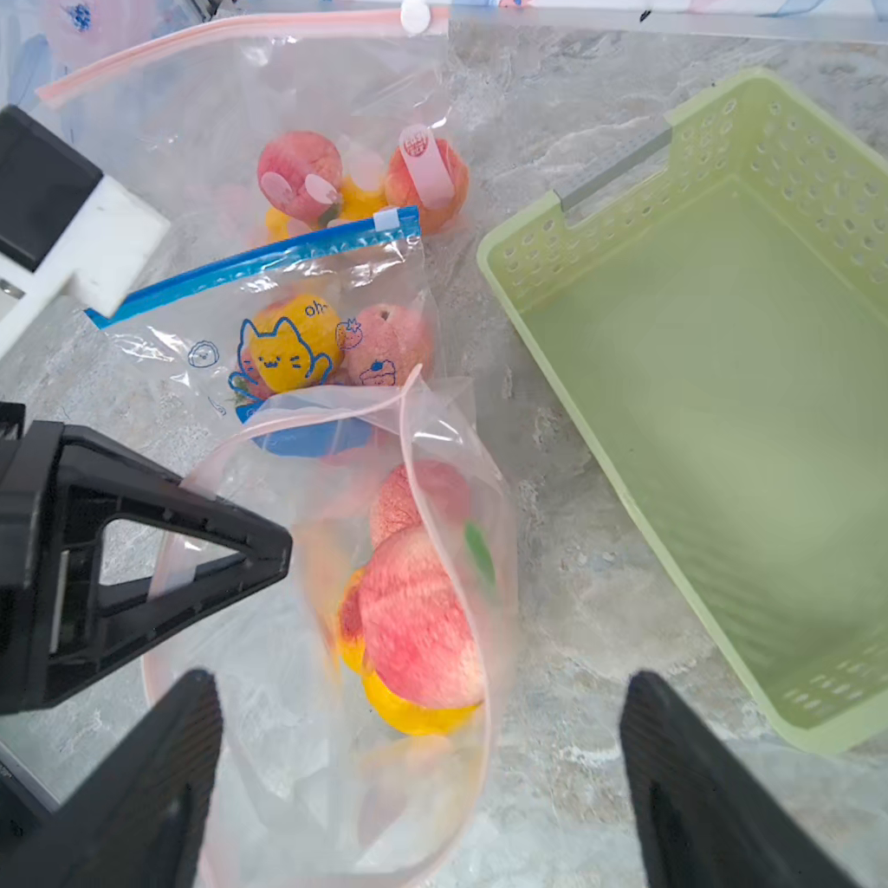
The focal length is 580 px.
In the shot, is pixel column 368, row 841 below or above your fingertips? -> below
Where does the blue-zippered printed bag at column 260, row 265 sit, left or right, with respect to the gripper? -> left
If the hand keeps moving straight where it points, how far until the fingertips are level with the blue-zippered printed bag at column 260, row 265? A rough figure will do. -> approximately 281 mm
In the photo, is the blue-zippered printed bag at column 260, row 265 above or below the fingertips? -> above
